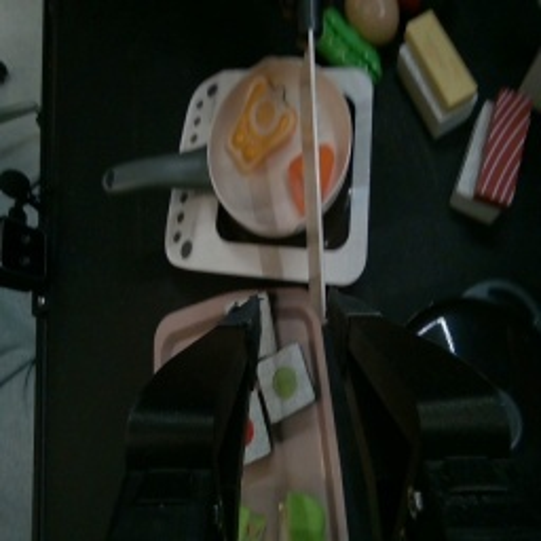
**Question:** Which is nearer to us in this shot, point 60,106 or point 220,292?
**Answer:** Point 220,292, it seems.

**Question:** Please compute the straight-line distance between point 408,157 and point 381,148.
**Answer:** About 2.6 cm apart.

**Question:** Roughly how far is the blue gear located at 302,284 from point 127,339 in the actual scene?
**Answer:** I don't see a blue gear.

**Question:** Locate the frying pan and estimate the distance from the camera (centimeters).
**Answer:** 275,159, 27.5 cm

